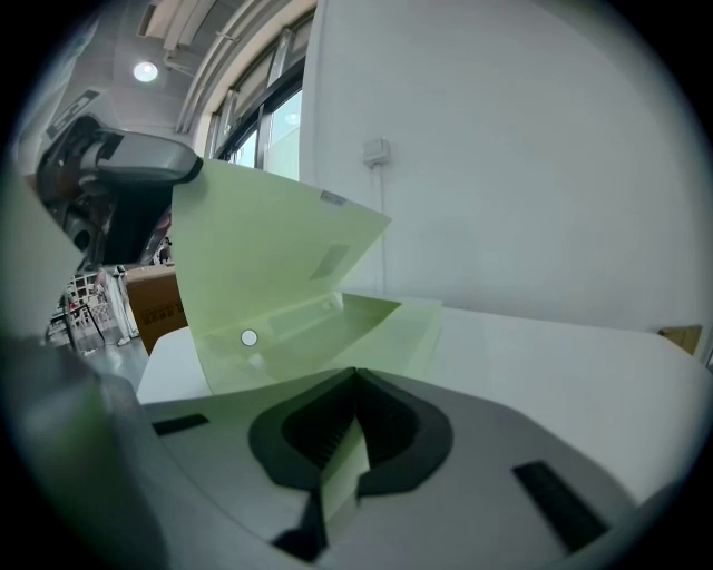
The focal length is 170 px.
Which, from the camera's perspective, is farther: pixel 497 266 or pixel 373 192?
pixel 373 192

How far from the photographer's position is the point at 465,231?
16.01 inches

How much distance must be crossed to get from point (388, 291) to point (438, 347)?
33.0cm

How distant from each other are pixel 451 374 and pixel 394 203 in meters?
0.487

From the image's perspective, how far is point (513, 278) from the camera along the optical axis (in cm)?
35.8

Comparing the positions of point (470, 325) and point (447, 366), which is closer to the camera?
point (447, 366)

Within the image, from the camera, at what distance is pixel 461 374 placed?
185 mm

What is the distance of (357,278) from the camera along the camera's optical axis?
62.2cm

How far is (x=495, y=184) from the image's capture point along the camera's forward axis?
33.5 cm

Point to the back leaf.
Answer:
(390,323)

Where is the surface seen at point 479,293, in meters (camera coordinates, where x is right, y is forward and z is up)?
(0.338, 0.414, -0.026)

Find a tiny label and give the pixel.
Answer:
(332,198)

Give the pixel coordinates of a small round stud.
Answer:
[248,337]

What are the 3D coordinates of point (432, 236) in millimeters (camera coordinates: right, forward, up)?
(213, 458, 140)

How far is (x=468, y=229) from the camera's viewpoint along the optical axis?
15.80 inches

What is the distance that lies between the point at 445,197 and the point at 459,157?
0.425 ft

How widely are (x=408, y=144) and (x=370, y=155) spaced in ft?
0.419

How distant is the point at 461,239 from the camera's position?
0.417 m

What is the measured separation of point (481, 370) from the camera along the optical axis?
0.183 m

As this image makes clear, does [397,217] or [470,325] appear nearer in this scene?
[470,325]
